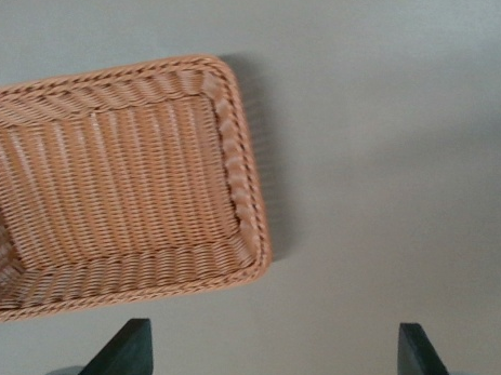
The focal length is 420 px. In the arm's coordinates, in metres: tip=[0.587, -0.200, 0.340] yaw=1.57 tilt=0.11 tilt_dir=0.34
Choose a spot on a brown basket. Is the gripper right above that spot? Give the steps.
Brown basket: pixel (105, 185)
Spot straight below the gripper: (282, 184)
Error right in the picture ~ -0.206 m
Error up in the picture ~ 0.006 m
Picture right, in the arm's axes = (cos(yaw), sin(yaw)) = (cos(1.57), sin(1.57)) = (0.001, 1.000)
Picture up, in the arm's axes = (-sin(yaw), cos(yaw)) = (-1.000, 0.001)
Move = error right * picture right + error up * picture up = -0.206 * (0.001, 1.000) + 0.006 * (-1.000, 0.001) = (-0.006, -0.206) m
New position = tip + move = (0.587, -0.200) + (-0.006, -0.206) = (0.581, -0.406) m
Distance to move = sqrt((-0.006)**2 + (-0.206)**2) = 0.206 m
Lined up (within 0.02 m)? 0.206 >= 0.02, so no
